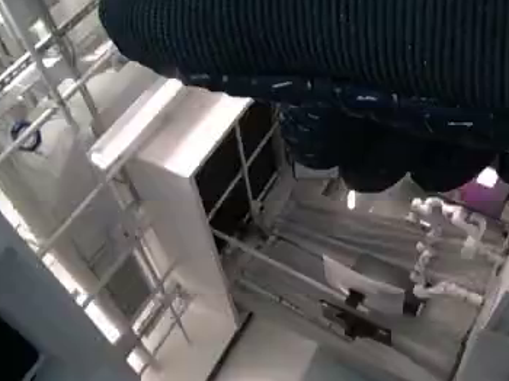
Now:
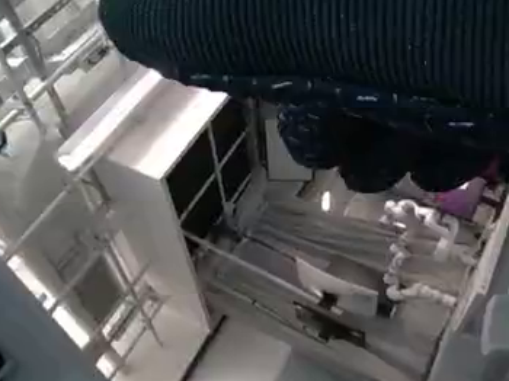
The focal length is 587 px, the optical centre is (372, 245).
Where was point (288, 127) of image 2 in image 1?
on the gripper
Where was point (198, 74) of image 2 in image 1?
on the gripper
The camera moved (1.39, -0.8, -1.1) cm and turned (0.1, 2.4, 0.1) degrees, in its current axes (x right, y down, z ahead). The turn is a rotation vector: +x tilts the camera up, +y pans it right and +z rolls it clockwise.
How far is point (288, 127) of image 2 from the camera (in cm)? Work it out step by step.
Same point in image 1: it moves with the camera, so can't triangulate
Estimated depth: about 11.5 cm
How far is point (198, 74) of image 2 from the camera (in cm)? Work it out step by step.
Same point in image 1: it moves with the camera, so can't triangulate
Estimated depth: about 8.9 cm
